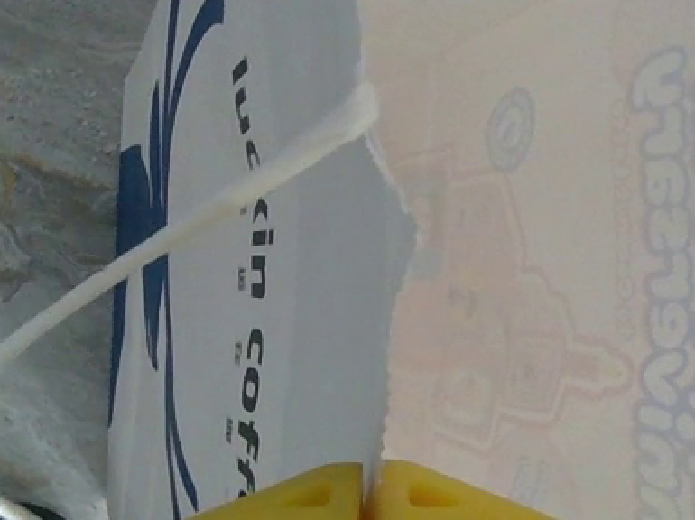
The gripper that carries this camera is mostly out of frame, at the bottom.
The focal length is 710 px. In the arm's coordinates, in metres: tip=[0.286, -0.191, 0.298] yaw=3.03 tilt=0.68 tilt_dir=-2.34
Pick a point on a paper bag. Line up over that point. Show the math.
Paper bag: at (583, 163)
Spot straight below the gripper: (113, 349)
Gap right in the image ≈ 0.078 m
Gap up in the image ≈ 0.057 m
Image right, in the arm's axes = (cos(yaw), sin(yaw)) = (cos(3.03), sin(3.03)) = (-0.994, 0.111)
Image up, in the arm's axes = (-sin(yaw), cos(yaw)) = (-0.111, -0.994)
Move = gap right × image right + gap up × image up = 0.078 × (-0.994, 0.111) + 0.057 × (-0.111, -0.994) = (-0.084, -0.048) m
Goal = tip + move = (0.286, -0.191) + (-0.084, -0.048) = (0.202, -0.239) m
Length of the move = √((-0.084)² + (-0.048)²) = 0.097 m
Lined up to begin with (within 0.02 m)? 0.097 ≥ 0.02, so no
